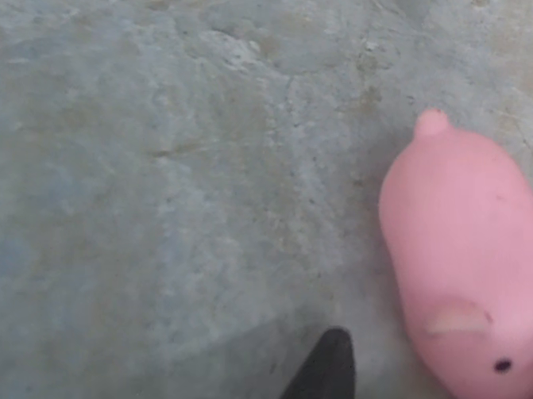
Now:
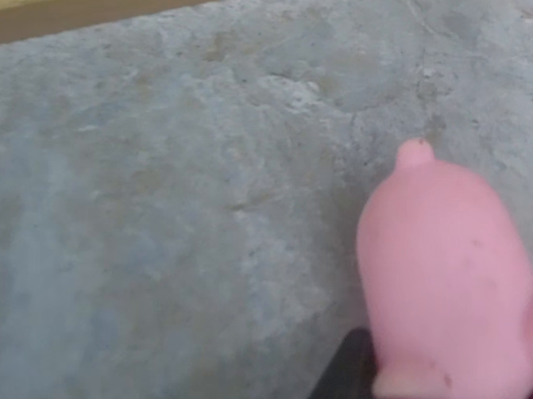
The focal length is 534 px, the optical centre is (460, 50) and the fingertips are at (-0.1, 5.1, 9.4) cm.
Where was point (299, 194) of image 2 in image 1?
[225, 148]
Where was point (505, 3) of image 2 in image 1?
out of view
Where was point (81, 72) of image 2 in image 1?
[19, 5]
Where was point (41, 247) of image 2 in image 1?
out of view
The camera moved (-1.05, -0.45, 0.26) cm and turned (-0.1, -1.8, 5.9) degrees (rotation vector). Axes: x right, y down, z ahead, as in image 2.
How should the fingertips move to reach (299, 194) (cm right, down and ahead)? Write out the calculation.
Same point in image 1: (225, 148)
Lens distortion: small
Without the rotation = (225, 148) rotated by (0.1, 1.8, -5.9) degrees = (256, 168)
Shift in x = 256 - 299 = -43 px
Pixels from centre = 256 - 460 = -204 px
Depth = (focal length * move right - pixels from centre * move ahead) / shift = (534 * (-1.05) - (-204) * 0.26) / (-43) = (-560.7 - (-53.04)) / (-43) = -507.66 / (-43) = 11.8 cm
Right of the camera ≈ -3.6 cm
Down from the camera ≈ 3.0 cm
Offset = (right, down, depth) - fingertips = (-3.6, 3.0, 11.8) - (-0.1, 5.1, 9.4) = (-3.5, -2.1, 2.4) cm
Between the fingers? no
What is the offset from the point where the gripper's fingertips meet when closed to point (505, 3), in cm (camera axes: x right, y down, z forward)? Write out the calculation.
Same point in image 1: out of view, so can't triangulate
Depth by eye ≈ 14.9 cm
Right of the camera = (x - centre x) * depth / focal length = (505 - 460) * 14.9 / 534 = 1.3 cm
Down from the camera = (y - centre y) * depth / focal length = (3 - 50) * 14.9 / 534 = -1.3 cm
Offset = (right, down, depth) - fingertips = (1.3, -1.3, 14.9) - (-0.1, 5.1, 9.4) = (1.4, -6.4, 5.5) cm
Between the fingers? no
